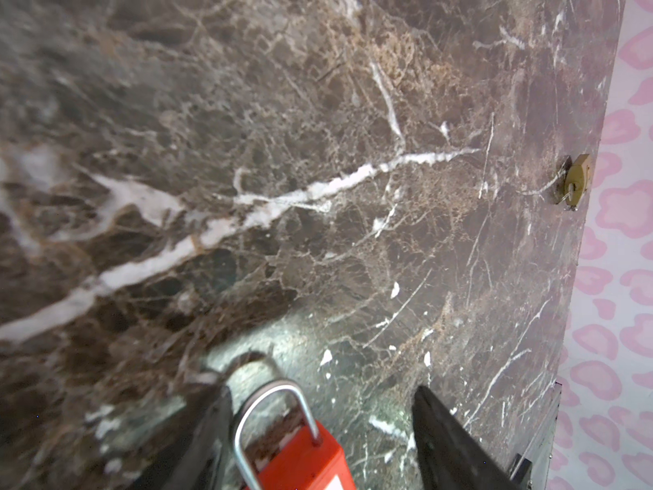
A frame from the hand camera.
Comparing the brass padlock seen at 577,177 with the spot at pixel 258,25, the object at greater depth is the brass padlock seen at 577,177.
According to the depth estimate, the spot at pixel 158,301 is 7.9 cm from the camera.
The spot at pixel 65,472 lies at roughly 7.0 cm from the camera.
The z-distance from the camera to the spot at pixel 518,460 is 43.1 cm.
